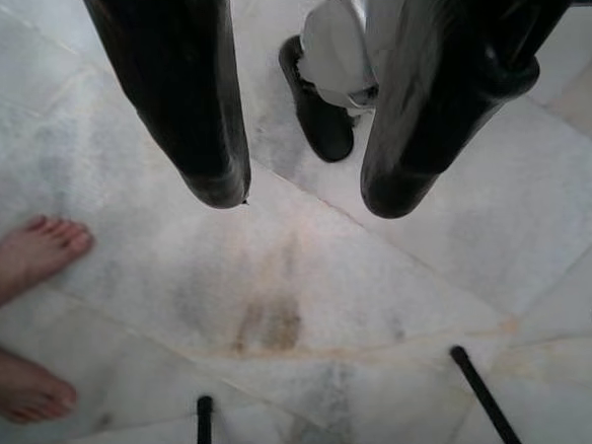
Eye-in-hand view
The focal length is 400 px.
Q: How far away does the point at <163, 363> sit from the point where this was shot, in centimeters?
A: 61 cm.
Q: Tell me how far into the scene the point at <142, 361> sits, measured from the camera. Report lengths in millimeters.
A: 608 mm.
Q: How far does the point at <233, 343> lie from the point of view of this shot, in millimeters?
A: 621 mm.
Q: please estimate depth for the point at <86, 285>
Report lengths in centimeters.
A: 60 cm.
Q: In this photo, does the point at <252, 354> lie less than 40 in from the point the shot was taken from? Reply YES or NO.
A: YES.
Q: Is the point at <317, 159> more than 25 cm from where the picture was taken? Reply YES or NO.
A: YES.
